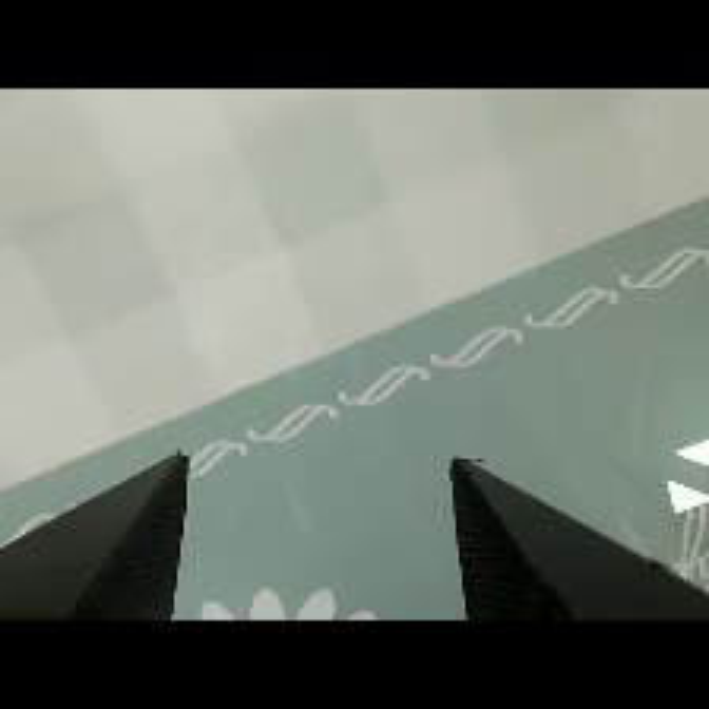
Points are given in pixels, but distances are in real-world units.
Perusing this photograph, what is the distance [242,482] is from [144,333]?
0.210ft

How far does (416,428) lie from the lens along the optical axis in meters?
0.272

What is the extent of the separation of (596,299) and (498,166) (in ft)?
0.190

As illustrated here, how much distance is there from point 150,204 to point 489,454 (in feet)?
0.479

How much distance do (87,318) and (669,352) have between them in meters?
0.201

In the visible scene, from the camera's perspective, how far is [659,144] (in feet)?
0.806

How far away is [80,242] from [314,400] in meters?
0.094

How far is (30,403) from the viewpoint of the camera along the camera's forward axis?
0.856 ft

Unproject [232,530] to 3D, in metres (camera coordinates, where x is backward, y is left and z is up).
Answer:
(-0.280, 0.036, -0.060)

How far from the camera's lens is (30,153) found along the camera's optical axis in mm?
234

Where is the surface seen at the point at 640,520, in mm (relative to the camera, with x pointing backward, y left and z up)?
(-283, -116, -57)

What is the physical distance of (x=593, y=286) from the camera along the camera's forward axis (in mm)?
259

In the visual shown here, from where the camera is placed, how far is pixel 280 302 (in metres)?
0.255

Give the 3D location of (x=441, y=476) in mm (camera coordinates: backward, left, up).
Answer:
(-278, -41, -40)

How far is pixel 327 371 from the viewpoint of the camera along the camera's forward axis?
0.866 ft

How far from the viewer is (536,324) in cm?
26.2

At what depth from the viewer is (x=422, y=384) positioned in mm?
267

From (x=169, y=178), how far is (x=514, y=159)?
110 millimetres
